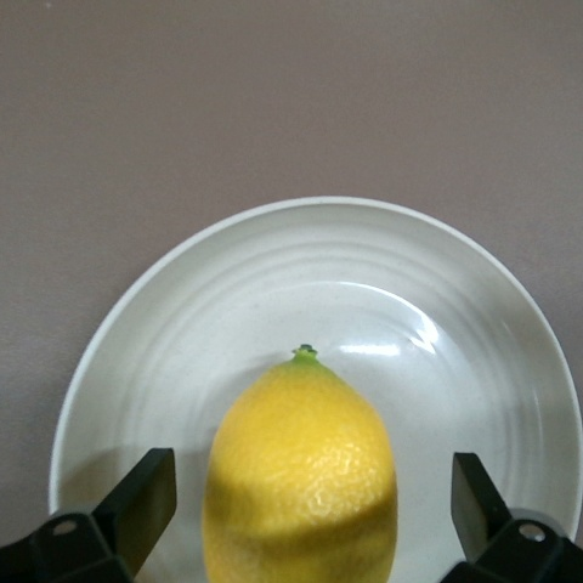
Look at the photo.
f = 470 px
Prompt: If one arm comes in from the left edge of the photo and another from the right, which arm is farther from the beige plate at (510, 366), right or left?
Options: left | right
Response: left

Prompt: Suppose the beige plate at (510, 366) gets bumped leftward in the photo. Does that move it toward the centre?
Options: yes | no
Response: yes

